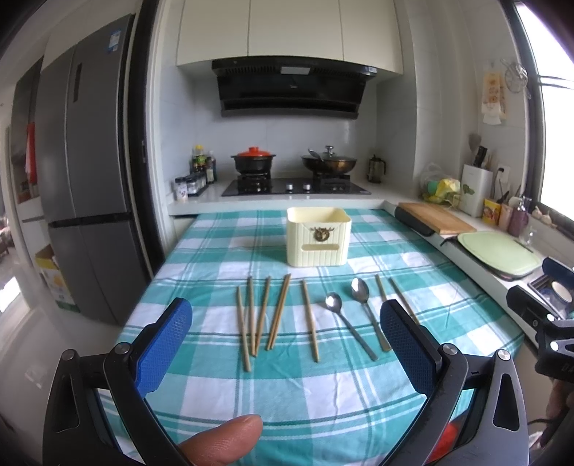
Say the depth of point (262, 358). Use m. Around 0.321 metres.
Along the viewing direction, how far away is point (96, 196)? Use m. Estimated at 0.805 metres.
Find the depth of point (237, 112). Use m. Its depth is about 1.234 metres.
How far from the camera would you say point (204, 216) is? Use m. Roughly 0.934 metres.
Need depth of point (181, 125) from the camera. Use m. I'd estimate 1.046 metres.
Point (265, 208) or point (299, 289), farther from camera? That would be point (265, 208).
